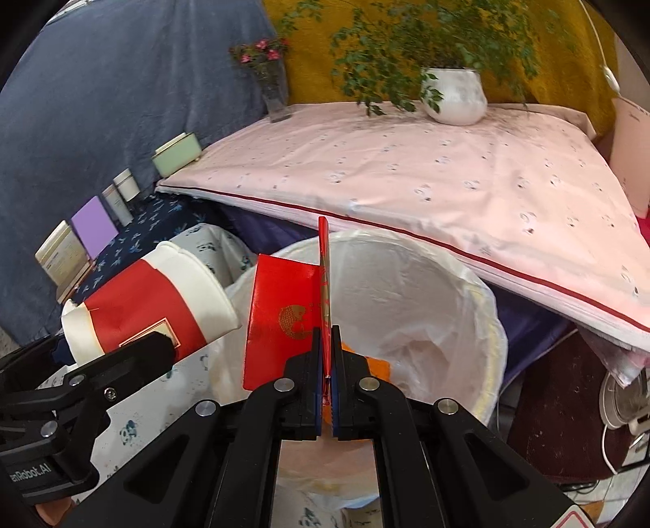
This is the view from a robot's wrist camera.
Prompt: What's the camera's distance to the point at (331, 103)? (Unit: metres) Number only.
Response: 0.92

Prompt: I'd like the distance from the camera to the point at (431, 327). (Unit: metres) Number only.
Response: 0.27

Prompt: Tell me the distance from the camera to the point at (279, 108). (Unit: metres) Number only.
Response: 0.89

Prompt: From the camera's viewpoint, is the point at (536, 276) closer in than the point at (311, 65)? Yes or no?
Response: yes

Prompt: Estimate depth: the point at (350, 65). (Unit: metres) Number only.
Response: 0.44

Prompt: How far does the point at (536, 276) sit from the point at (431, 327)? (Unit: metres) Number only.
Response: 0.14

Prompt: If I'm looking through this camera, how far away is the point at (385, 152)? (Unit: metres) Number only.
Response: 0.39

